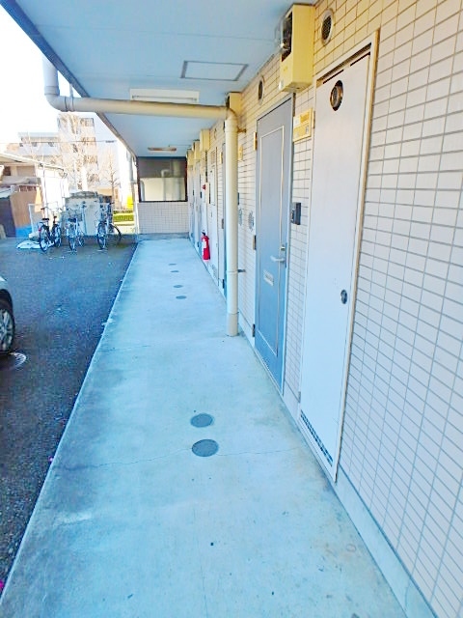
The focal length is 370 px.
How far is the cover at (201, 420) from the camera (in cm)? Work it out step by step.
Opposite edges: (190, 421), (213, 419)
Real span ≈ 16.2 cm
Apparent span = √((213 − 190)² + (421 − 419)²) = 23 px
Depth = focal length × real span / apparent span = 370 × 16.2 / 23 = 260.6 cm
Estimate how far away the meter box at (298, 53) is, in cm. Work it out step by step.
Opposite edges: (299, 3), (295, 91)
Real span ≈ 46.1 cm
Apparent span = √((299 − 295)² + (91 − 3)²) = 88 px
Depth = focal length × real span / apparent span = 370 × 46.1 / 88 = 193.8 cm
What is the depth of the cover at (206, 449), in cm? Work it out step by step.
Opposite edges: (191, 448), (218, 448)
Real span ≈ 16.9 cm
Apparent span = 218 − 191 = 27 px
Depth = focal length × real span / apparent span = 370 × 16.9 / 27 = 231.6 cm
